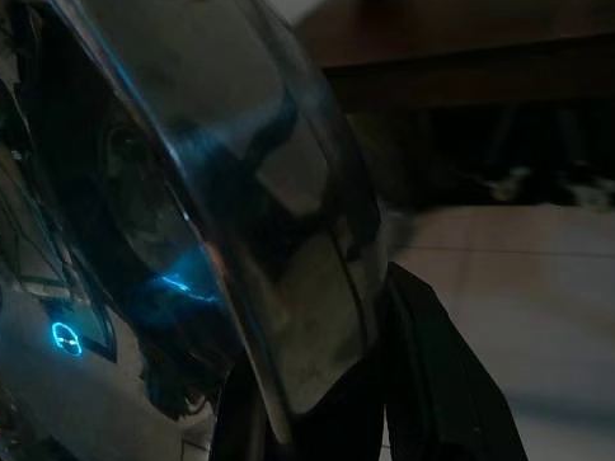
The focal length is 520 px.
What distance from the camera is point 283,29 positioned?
0.240 feet

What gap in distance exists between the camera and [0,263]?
0.175 m

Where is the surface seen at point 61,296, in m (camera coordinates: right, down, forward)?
(-0.085, 0.023, 0.174)

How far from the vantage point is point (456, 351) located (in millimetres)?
76

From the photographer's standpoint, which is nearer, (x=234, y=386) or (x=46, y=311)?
(x=234, y=386)

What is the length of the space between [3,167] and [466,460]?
0.509ft

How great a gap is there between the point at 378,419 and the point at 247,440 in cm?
2.4

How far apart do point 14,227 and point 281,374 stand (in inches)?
5.56

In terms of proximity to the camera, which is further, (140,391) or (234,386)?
(140,391)

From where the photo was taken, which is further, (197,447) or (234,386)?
(197,447)

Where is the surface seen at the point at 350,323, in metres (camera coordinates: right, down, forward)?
(0.006, 0.013, 0.072)

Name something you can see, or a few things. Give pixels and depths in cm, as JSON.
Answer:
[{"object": "steel bowl", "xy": [122, 235], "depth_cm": 15.9}]

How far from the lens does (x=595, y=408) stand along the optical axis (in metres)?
0.903

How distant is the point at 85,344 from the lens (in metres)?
0.176

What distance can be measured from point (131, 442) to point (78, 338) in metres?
0.040

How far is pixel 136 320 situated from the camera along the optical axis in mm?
167

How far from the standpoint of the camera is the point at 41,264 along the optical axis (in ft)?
0.562

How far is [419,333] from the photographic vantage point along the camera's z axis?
77 mm
